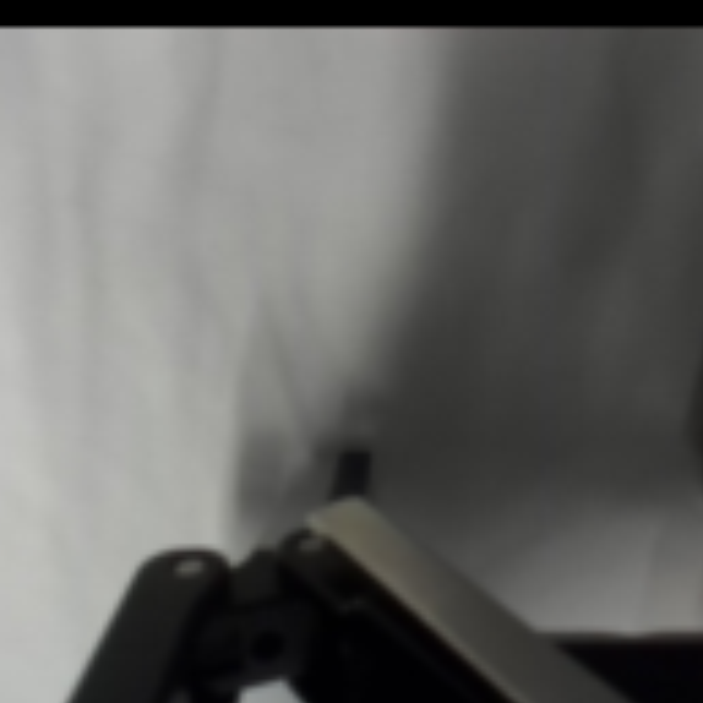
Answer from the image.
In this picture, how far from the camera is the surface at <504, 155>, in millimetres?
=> 131 mm.
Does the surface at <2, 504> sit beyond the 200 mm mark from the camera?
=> No.
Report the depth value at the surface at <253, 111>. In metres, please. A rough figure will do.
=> 0.14 m.
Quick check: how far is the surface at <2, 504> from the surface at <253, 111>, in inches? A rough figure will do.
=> 4 in.
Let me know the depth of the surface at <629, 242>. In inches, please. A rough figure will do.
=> 5 in.
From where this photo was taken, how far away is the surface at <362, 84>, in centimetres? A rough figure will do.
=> 13 cm.
